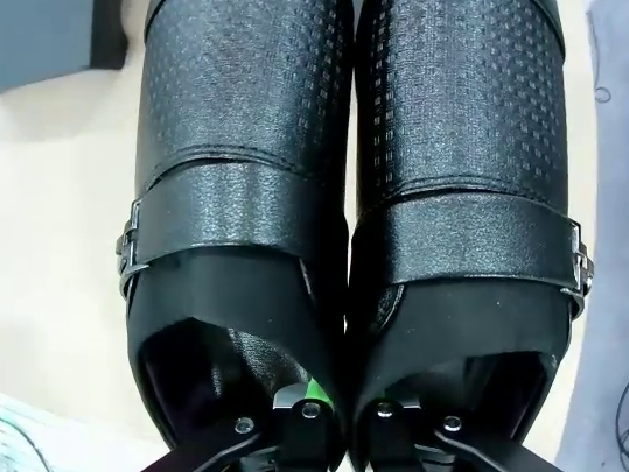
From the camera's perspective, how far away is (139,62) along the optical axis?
1.299 ft

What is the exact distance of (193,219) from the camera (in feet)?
0.329

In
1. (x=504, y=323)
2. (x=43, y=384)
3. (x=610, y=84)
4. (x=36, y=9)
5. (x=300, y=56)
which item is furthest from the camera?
(x=610, y=84)

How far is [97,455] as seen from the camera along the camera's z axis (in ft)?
1.838

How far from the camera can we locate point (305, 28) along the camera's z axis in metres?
0.112

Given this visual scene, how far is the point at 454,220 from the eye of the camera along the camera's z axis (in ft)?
0.320

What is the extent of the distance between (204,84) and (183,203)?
0.109 feet

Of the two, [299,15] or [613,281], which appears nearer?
[299,15]

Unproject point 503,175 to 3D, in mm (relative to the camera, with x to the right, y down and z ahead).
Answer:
(49, -16, 101)

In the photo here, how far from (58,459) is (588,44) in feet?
3.157

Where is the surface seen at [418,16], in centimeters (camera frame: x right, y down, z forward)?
(3.0, -6.4, 11.0)

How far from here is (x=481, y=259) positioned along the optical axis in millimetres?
93

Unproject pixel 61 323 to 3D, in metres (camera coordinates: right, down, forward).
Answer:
(-0.286, 0.096, 0.412)

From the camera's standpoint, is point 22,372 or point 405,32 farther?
point 22,372

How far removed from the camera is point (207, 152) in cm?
10.4

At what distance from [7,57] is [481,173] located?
1.598 feet

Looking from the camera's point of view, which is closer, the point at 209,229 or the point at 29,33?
the point at 209,229

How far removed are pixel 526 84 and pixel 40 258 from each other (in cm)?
49.2

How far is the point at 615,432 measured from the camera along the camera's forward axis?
108.3cm

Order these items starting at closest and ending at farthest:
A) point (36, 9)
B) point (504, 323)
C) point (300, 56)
1. point (504, 323)
2. point (300, 56)
3. point (36, 9)

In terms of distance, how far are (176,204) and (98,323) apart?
0.372 metres

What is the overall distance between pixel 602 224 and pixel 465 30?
129.3 cm

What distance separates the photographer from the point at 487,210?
0.096 m
